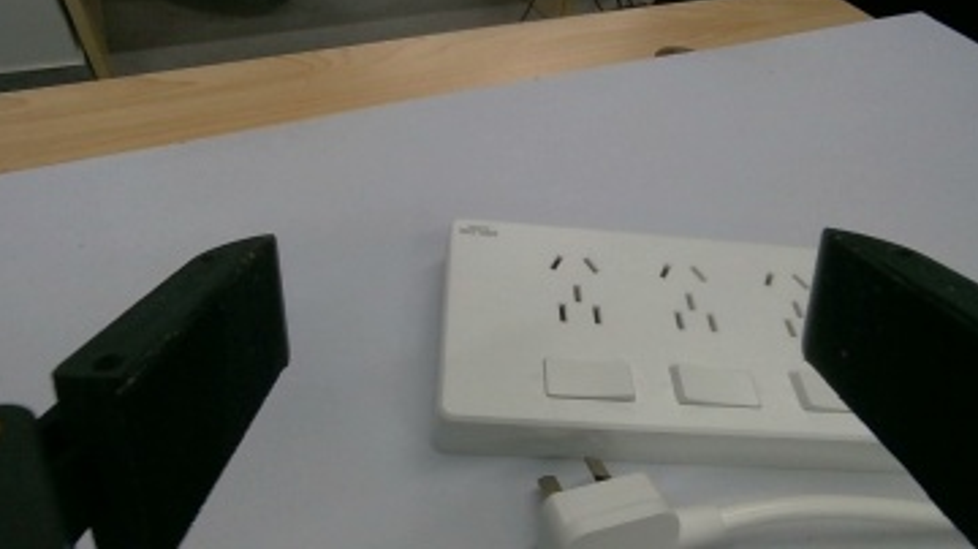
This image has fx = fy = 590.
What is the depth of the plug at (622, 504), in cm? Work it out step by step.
Physical span: about 3.3 cm
Endpoints: (544, 504), (666, 504)
Span in pixels = 666 - 544 = 122 px
Depth = focal length * physical span / span in pixels = 590 * 3.3 / 122 = 16.0 cm
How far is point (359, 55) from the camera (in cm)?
39.4
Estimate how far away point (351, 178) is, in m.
0.282
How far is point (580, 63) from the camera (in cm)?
42.2
